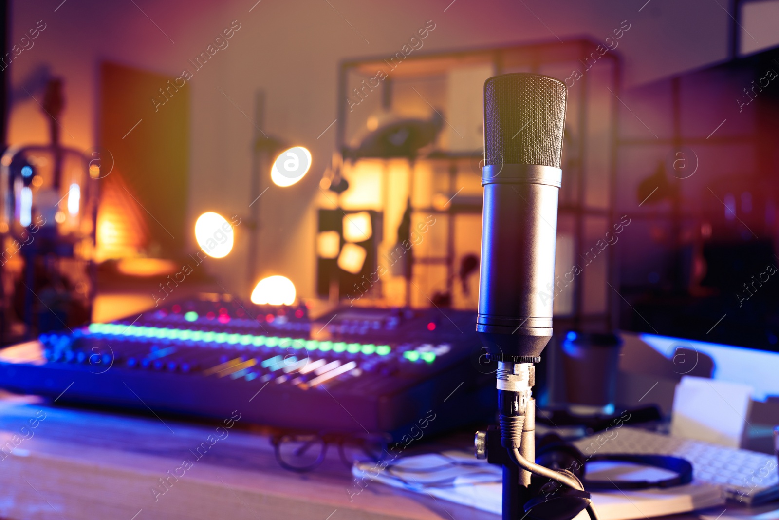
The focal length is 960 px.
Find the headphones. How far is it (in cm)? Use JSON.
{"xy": [578, 461], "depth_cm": 85.5}
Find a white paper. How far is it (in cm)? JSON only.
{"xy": [711, 411], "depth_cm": 111.8}
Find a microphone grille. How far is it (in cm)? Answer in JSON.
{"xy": [524, 119], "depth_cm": 70.0}
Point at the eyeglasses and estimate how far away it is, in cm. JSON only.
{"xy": [319, 444], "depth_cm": 107.1}
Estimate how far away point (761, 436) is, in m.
1.117
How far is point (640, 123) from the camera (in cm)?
122.6
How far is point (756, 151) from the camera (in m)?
1.060
